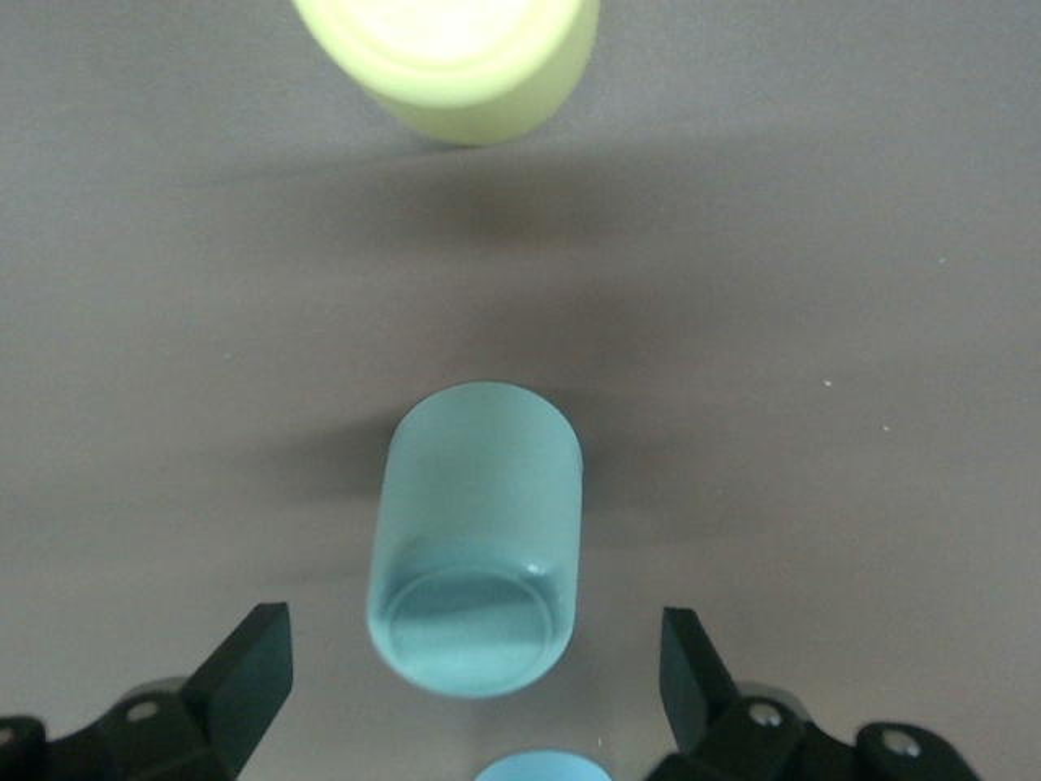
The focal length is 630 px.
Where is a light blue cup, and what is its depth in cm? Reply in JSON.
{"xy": [475, 552], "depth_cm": 15.6}
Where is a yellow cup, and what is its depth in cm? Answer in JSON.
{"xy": [472, 72], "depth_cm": 11.6}
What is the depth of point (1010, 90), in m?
0.193
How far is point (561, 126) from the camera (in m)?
0.196
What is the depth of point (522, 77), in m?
0.119
